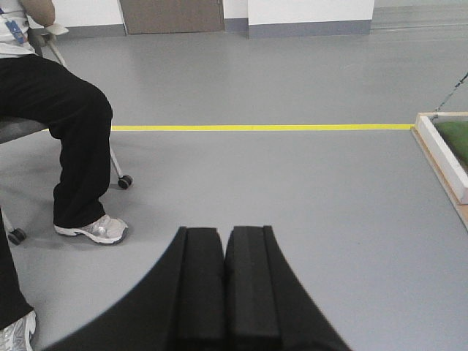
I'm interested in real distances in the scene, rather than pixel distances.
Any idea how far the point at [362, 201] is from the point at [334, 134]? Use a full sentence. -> The point at [362, 201] and the point at [334, 134] are 48 centimeters apart.
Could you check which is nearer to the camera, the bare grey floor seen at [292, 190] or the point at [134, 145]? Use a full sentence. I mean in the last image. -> Of the bare grey floor seen at [292, 190] and the point at [134, 145], the camera is closer to the bare grey floor seen at [292, 190].
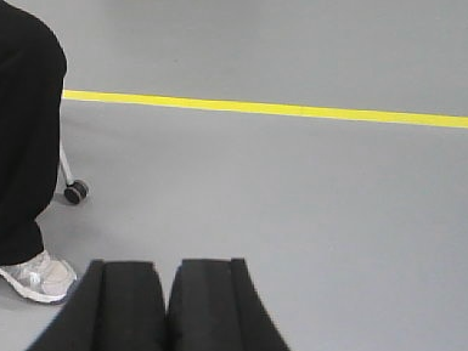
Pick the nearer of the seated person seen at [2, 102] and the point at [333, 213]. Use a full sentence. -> Of the seated person seen at [2, 102] and the point at [333, 213], the camera is closer to the seated person seen at [2, 102].
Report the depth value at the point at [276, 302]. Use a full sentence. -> The range from the camera to the point at [276, 302] is 122 centimeters.
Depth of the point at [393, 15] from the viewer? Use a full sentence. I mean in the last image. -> The camera is separated from the point at [393, 15] by 229 centimeters.
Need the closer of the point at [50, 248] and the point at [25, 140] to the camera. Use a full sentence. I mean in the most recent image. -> Comparing the point at [50, 248] and the point at [25, 140], the smaller distance from the camera belongs to the point at [25, 140].
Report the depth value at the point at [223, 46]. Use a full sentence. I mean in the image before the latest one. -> The point at [223, 46] has a depth from the camera of 299 centimeters.
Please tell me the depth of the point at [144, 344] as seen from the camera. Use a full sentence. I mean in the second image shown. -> Looking through the camera, the point at [144, 344] is about 10 centimeters away.
